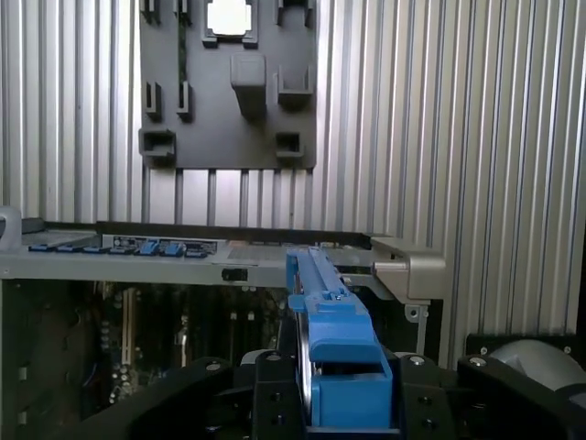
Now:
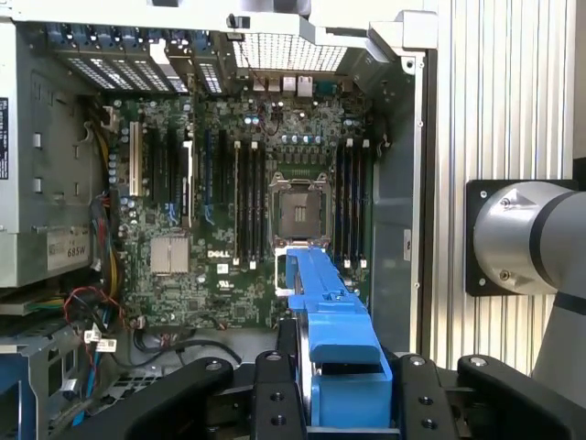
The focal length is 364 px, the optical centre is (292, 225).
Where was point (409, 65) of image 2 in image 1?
[413, 313]
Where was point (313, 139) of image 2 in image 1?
hidden
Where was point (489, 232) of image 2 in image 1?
hidden
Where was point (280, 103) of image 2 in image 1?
hidden
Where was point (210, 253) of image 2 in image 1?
hidden
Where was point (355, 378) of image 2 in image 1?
on the gripper
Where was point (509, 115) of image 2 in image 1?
[515, 269]
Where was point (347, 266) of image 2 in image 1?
hidden
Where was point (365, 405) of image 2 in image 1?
moved
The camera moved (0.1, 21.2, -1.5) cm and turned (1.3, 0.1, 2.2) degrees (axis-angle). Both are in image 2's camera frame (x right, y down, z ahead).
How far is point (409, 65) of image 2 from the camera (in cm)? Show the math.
Match in image 1: (413, 313)
Lens distortion: small
With the camera's turn undone = (413, 313) rotated by (-1.3, -0.1, -2.2) degrees = (416, 317)
Disparity in y = 317 - 65 = 252 px
Pixels from centre = 317 - 225 = 92 px
Depth = (focal length * move down - pixels from centre * move ahead) / disparity = (364 * 21.2 - 92 * (-1.5)) / 252 = (7716.8 - (-138)) / 252 = 7854.8 / 252 = 31.2 cm
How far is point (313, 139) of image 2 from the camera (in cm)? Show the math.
Match in image 1: hidden, so can't triangulate
Estimated depth: about 45.4 cm
